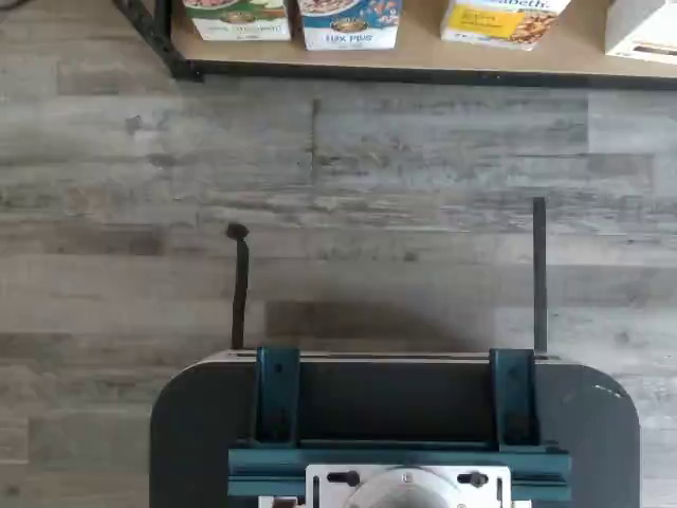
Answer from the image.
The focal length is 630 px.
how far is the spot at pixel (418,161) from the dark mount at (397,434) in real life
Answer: about 46.9 cm
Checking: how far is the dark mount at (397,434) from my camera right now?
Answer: about 66.3 cm
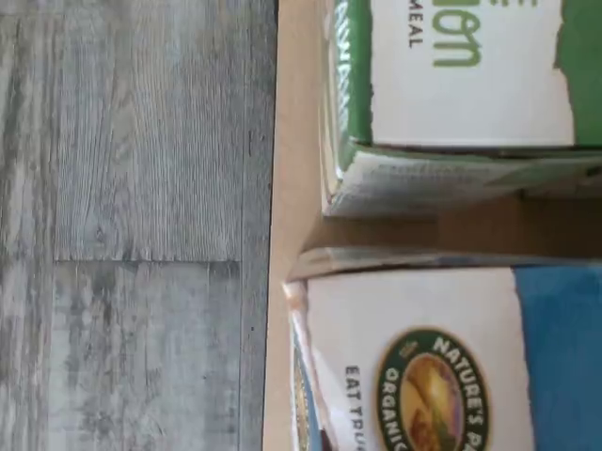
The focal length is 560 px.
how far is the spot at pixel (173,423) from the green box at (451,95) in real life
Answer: about 34.2 cm
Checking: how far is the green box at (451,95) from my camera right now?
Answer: about 11.7 cm
